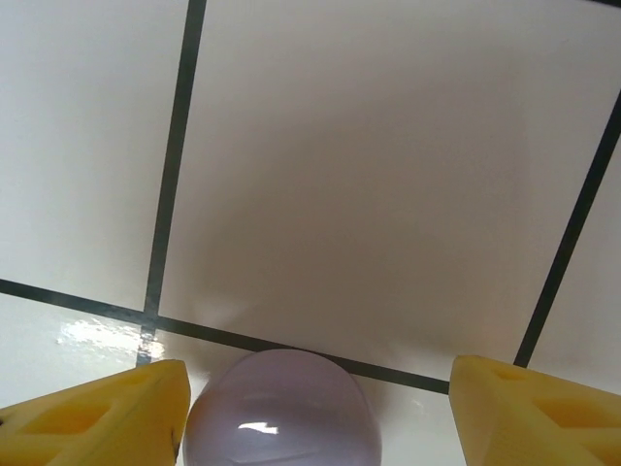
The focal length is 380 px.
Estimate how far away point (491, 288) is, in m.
0.098
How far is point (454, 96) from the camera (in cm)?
8.8
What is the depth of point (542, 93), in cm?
8.7
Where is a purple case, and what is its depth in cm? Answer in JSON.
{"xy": [282, 413], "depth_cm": 8.7}
